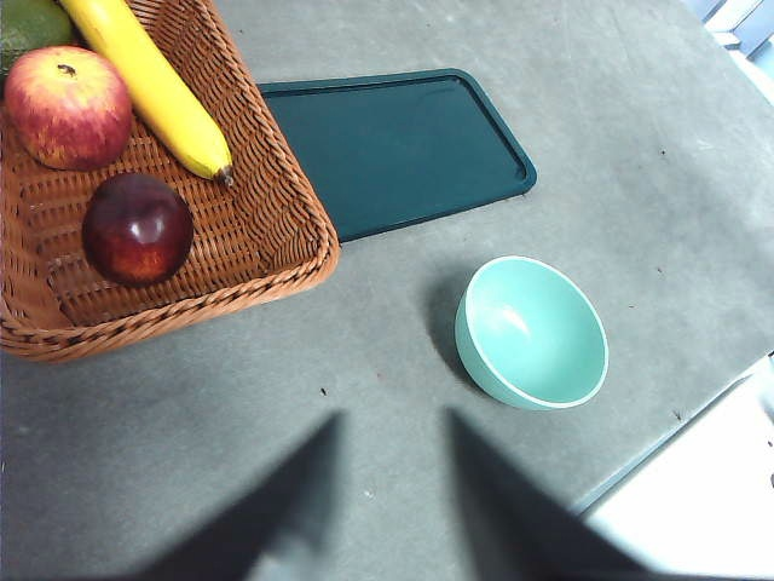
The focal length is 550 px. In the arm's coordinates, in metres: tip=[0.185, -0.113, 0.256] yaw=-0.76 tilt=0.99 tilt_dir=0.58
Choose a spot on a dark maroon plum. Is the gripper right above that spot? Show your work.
Dark maroon plum: pixel (137, 229)
Where the gripper would land: (262, 571)
Error right in the picture ≈ -0.099 m
Error up in the picture ≈ 0.156 m
Picture right, in the arm's axes = (cos(yaw), sin(yaw)) = (cos(-0.76), sin(-0.76)) = (0.725, -0.689)
Picture up, in the arm's axes = (-sin(yaw), cos(yaw)) = (0.689, 0.725)
Move = error right · picture right + error up · picture up = -0.099 · (0.725, -0.689) + 0.156 · (0.689, 0.725) = (0.036, 0.181) m
Goal = tip + move = (0.185, -0.113) + (0.036, 0.181) = (0.221, 0.068) m
Distance to move = √(0.036² + 0.181²) = 0.185 m
Lined up (within 0.02 m)? 0.185 ≥ 0.02, so no
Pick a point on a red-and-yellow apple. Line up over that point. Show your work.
Red-and-yellow apple: pixel (68, 105)
Where the gripper would land: (262, 571)
Error right in the picture ≈ -0.153 m
Error up in the picture ≈ 0.226 m
Picture right, in the arm's axes = (cos(yaw), sin(yaw)) = (cos(-0.76), sin(-0.76)) = (0.725, -0.689)
Picture up, in the arm's axes = (-sin(yaw), cos(yaw)) = (0.689, 0.725)
Move = error right · picture right + error up · picture up = -0.153 · (0.725, -0.689) + 0.226 · (0.689, 0.725) = (0.045, 0.269) m
Goal = tip + move = (0.185, -0.113) + (0.045, 0.269) = (0.230, 0.156) m
Distance to move = √(0.045² + 0.269²) = 0.273 m
Lined up to begin with (within 0.02 m)? 0.273 ≥ 0.02, so no
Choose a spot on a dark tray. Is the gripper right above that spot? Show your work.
Dark tray: pixel (387, 145)
Where the gripper would land: (262, 571)
Error right in the picture ≈ 0.066 m
Error up in the picture ≈ 0.353 m
Picture right, in the arm's axes = (cos(yaw), sin(yaw)) = (cos(-0.76), sin(-0.76)) = (0.725, -0.689)
Picture up, in the arm's axes = (-sin(yaw), cos(yaw)) = (0.689, 0.725)
Move = error right · picture right + error up · picture up = 0.066 · (0.725, -0.689) + 0.353 · (0.689, 0.725) = (0.291, 0.210) m
Goal = tip + move = (0.185, -0.113) + (0.291, 0.210) = (0.476, 0.097) m
Distance to move = √(0.291² + 0.210²) = 0.359 m
Lined up (within 0.02 m)? 0.359 ≥ 0.02, so no
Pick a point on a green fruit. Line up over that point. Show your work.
Green fruit: pixel (28, 26)
Where the gripper would land: (262, 571)
Error right in the picture ≈ -0.197 m
Error up in the picture ≈ 0.293 m
Picture right, in the arm's axes = (cos(yaw), sin(yaw)) = (cos(-0.76), sin(-0.76)) = (0.725, -0.689)
Picture up, in the arm's axes = (-sin(yaw), cos(yaw)) = (0.689, 0.725)
Move = error right · picture right + error up · picture up = -0.197 · (0.725, -0.689) + 0.293 · (0.689, 0.725) = (0.059, 0.348) m
Goal = tip + move = (0.185, -0.113) + (0.059, 0.348) = (0.244, 0.235) m
Distance to move = √(0.059² + 0.348²) = 0.353 m
Lined up to begin with (within 0.02 m)? 0.353 ≥ 0.02, so no
